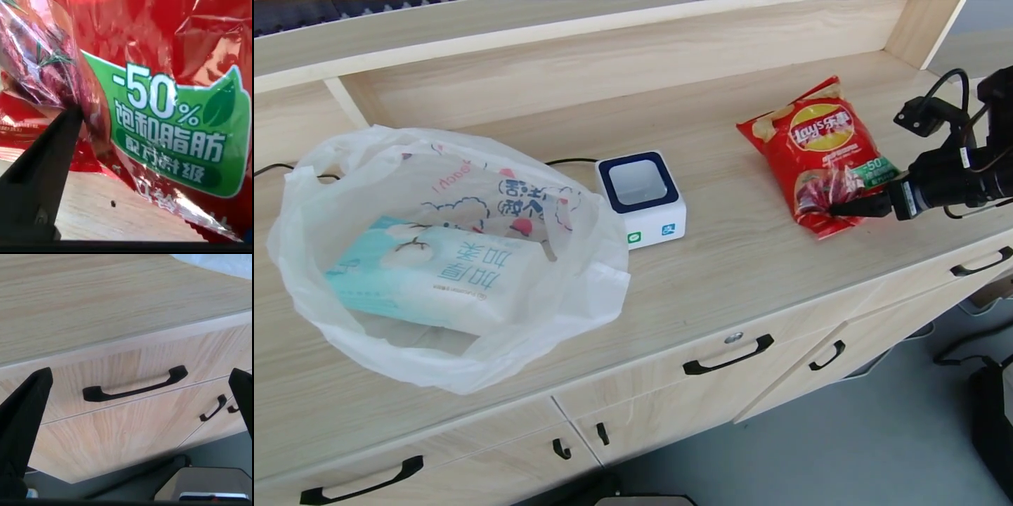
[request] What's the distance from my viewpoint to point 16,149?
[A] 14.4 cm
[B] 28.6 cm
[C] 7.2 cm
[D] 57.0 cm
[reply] A
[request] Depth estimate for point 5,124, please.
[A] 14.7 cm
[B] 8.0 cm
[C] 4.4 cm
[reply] A
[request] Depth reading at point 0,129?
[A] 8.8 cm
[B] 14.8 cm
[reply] B
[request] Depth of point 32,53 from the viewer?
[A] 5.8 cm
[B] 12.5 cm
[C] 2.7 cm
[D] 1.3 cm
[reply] B
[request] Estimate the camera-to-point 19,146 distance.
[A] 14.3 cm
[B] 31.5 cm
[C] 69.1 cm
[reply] A
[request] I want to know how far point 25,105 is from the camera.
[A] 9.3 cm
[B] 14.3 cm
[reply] B
